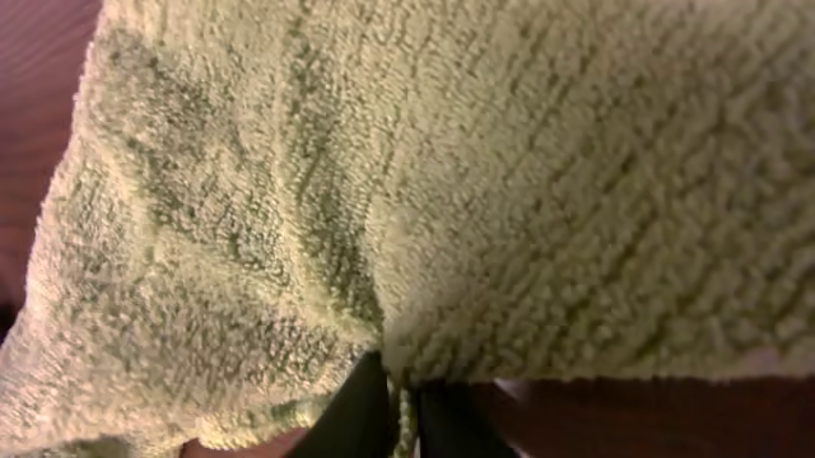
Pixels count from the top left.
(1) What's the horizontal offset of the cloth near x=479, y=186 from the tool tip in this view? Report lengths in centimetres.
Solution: 1.5 cm to the right
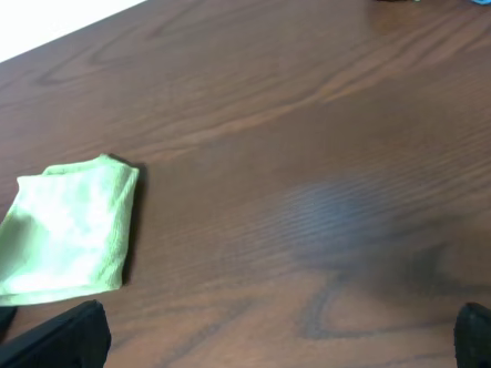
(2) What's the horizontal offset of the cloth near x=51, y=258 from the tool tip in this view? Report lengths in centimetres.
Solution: 21.5 cm to the left
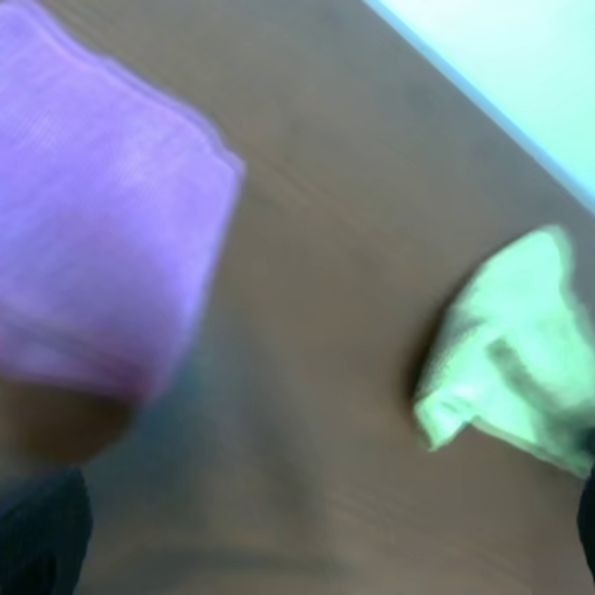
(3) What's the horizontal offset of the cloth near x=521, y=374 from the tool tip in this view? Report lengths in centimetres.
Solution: 13.9 cm to the right
